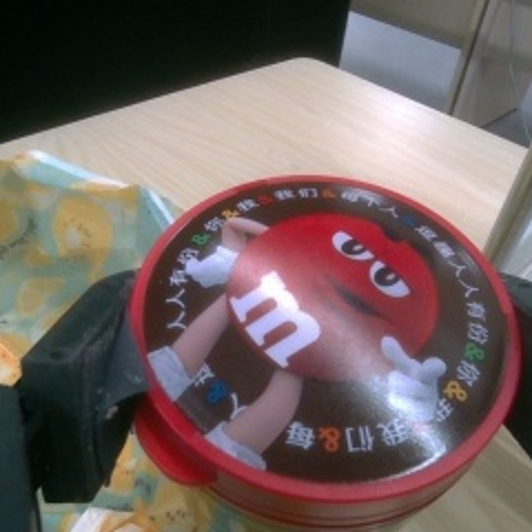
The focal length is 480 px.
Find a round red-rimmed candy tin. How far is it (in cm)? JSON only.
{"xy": [322, 313], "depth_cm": 8.0}
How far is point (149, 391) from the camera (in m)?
0.072
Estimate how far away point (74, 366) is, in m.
0.063
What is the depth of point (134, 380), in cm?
7.2
